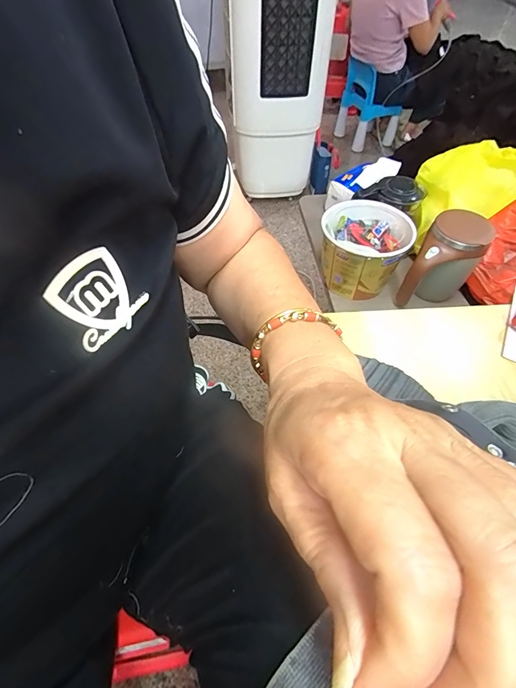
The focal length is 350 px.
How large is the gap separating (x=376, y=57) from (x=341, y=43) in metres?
0.58

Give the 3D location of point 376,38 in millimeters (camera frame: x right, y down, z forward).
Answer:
(531, -1369, 1574)

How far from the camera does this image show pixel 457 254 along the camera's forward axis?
1.717 feet

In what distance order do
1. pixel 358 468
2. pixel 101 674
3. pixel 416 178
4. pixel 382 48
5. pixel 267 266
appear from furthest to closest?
pixel 382 48 → pixel 416 178 → pixel 101 674 → pixel 267 266 → pixel 358 468

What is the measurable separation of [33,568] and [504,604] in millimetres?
204

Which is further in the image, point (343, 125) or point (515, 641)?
point (343, 125)

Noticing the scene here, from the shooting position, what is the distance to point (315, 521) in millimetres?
119

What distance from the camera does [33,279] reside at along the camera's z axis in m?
0.13

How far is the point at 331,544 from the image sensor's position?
110 millimetres

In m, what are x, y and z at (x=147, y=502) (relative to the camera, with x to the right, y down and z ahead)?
(-0.072, 0.103, 0.227)

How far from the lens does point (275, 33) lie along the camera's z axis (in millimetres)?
1137

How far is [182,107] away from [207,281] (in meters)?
0.15

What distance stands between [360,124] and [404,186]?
1.59m

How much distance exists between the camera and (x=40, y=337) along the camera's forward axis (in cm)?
14.1

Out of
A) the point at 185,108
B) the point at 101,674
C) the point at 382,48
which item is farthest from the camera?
the point at 382,48

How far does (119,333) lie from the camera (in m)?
0.16

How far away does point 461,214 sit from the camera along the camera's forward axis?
1.779 feet

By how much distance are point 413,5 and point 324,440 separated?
1.96 m

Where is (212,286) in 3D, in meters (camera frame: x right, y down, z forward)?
(-0.039, -0.049, 0.302)

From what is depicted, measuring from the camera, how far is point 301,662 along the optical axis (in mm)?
121

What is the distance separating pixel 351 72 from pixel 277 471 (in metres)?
2.25

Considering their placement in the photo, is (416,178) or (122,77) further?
(416,178)

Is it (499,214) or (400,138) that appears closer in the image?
(499,214)
